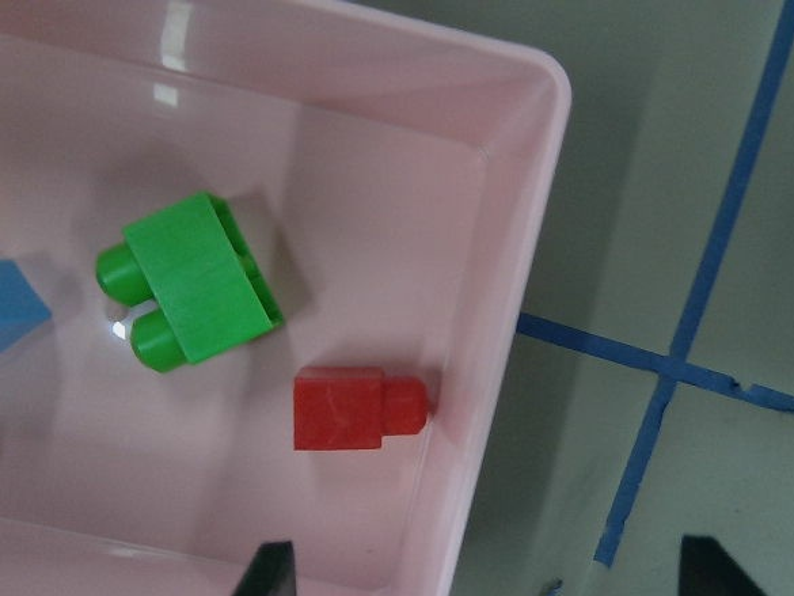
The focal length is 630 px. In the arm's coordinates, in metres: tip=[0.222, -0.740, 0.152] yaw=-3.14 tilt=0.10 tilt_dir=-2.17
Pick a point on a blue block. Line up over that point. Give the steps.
Blue block: pixel (22, 308)
Going straight down, the gripper lands at: (467, 501)
Offset right in the image ~ -0.184 m
Offset up in the image ~ 0.065 m
Image right, in the arm's axes = (cos(yaw), sin(yaw)) = (cos(-3.14), sin(-3.14)) = (-1.000, -0.002)
Image up, in the arm's axes = (-sin(yaw), cos(yaw)) = (0.002, -1.000)
Move = offset right * image right + offset up * image up = -0.184 * (-1.000, -0.002) + 0.065 * (0.002, -1.000) = (0.184, -0.065) m
Target = tip + move = (0.222, -0.740) + (0.184, -0.065) = (0.406, -0.805) m
Length of the move = sqrt(0.184**2 + (-0.065)**2) = 0.195 m
Lined up before moving (within 0.02 m)? 0.195 >= 0.02, so no
